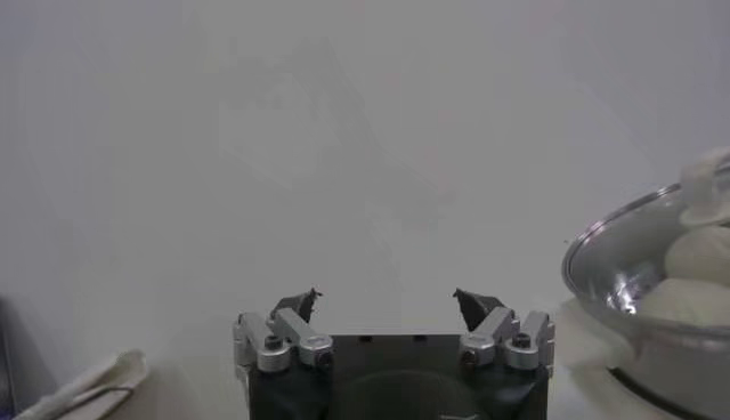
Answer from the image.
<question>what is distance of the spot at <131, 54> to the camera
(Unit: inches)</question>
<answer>24.1 inches.</answer>
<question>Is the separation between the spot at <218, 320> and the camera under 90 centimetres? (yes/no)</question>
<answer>Yes.</answer>
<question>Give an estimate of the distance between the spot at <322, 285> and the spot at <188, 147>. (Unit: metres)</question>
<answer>0.326 metres.</answer>
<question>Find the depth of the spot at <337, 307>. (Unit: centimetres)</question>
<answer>66.6 centimetres.</answer>
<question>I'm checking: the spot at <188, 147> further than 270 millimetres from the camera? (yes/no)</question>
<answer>Yes.</answer>
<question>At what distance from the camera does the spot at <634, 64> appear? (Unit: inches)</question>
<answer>24.6 inches.</answer>
